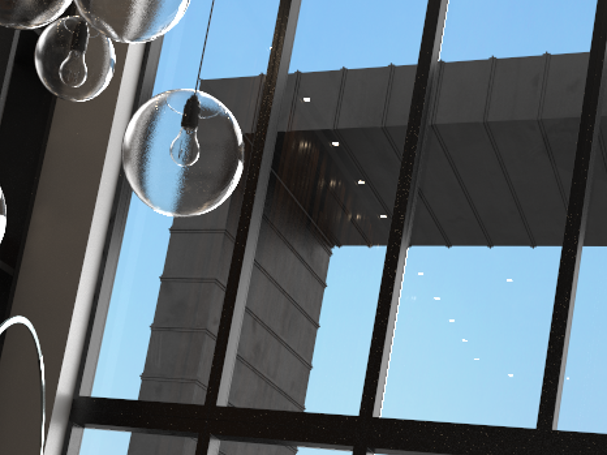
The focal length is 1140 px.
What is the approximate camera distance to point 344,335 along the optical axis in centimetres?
594

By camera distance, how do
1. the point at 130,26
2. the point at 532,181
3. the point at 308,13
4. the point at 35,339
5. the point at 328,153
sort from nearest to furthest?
1. the point at 130,26
2. the point at 35,339
3. the point at 532,181
4. the point at 328,153
5. the point at 308,13

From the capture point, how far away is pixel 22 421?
20.0ft

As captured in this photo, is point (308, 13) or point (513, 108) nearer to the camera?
point (513, 108)

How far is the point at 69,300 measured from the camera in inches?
248

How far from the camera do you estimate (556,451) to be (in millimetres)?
5214

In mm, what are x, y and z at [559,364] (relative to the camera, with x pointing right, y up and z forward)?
(1179, -632, 5383)

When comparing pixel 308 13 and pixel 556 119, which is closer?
pixel 556 119

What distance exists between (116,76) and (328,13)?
1.24 meters

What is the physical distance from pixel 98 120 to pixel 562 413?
3.10 metres

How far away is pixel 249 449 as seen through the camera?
5855 millimetres

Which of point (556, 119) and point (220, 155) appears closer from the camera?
point (220, 155)

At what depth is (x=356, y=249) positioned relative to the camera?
6.13 meters

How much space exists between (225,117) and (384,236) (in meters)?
3.92

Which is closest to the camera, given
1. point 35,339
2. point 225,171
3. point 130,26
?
point 130,26

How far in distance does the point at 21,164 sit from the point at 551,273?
10.1 ft

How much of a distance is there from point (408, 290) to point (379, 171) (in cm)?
70

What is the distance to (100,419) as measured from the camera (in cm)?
612

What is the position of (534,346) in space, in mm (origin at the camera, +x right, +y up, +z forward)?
(1100, -567, 5571)

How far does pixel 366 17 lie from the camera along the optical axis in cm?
669

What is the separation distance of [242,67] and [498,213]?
71.4 inches

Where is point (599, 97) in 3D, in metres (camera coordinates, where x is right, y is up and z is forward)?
(1.41, 0.59, 5.91)

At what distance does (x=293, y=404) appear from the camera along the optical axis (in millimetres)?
5872
